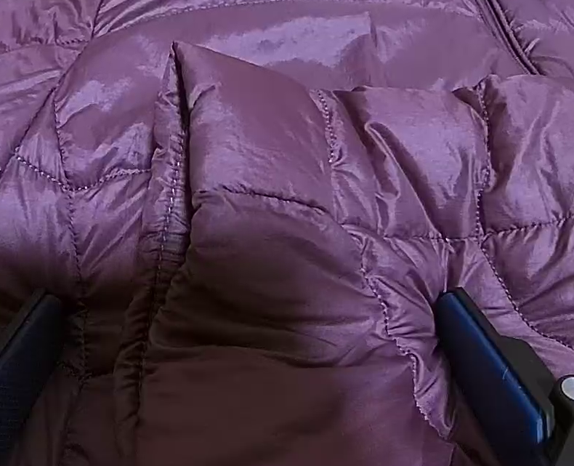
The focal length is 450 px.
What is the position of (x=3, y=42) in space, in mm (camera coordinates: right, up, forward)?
(-106, 69, 133)

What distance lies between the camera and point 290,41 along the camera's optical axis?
0.133 meters

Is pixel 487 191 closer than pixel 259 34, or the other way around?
pixel 487 191

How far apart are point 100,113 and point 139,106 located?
1.1 cm

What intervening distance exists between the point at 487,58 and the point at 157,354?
5.71 inches

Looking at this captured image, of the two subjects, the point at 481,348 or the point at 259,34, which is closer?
the point at 481,348

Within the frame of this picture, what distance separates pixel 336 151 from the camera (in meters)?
0.108

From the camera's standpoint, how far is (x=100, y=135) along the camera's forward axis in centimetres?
10.9

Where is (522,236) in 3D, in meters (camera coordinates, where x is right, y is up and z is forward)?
(0.062, -0.003, 0.108)

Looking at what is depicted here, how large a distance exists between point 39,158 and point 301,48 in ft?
0.280

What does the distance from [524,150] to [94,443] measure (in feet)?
0.429

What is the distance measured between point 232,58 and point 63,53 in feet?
0.195

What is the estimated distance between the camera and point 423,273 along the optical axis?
0.106m

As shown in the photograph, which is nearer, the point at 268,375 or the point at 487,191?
the point at 268,375

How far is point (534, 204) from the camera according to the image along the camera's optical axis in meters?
0.109

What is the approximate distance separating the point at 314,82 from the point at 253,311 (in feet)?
0.238

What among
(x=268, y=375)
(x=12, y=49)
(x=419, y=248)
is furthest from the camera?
(x=12, y=49)

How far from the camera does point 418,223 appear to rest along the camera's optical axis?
10.9 cm

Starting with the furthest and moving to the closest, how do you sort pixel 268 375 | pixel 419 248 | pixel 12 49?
1. pixel 12 49
2. pixel 419 248
3. pixel 268 375

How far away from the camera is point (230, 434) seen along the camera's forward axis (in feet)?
0.257

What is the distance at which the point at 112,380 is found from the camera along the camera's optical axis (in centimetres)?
9.5

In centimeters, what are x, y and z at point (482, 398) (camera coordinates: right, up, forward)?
(4.1, -3.6, 8.5)

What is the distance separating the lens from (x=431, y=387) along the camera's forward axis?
9.7 centimetres
